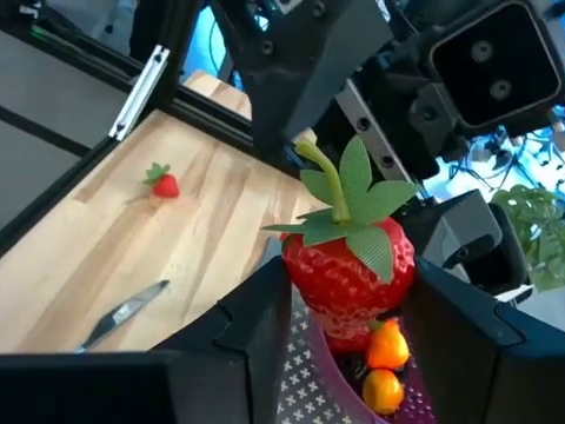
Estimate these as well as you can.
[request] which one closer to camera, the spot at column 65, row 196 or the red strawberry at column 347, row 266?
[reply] The red strawberry at column 347, row 266
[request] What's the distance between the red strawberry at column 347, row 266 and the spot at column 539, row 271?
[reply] ~23.2 in
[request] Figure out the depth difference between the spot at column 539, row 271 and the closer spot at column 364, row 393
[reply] ~10.2 in
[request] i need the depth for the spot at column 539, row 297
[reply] ~93.5 in
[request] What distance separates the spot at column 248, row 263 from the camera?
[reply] ~20.6 in
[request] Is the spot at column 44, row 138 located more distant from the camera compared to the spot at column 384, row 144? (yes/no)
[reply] Yes
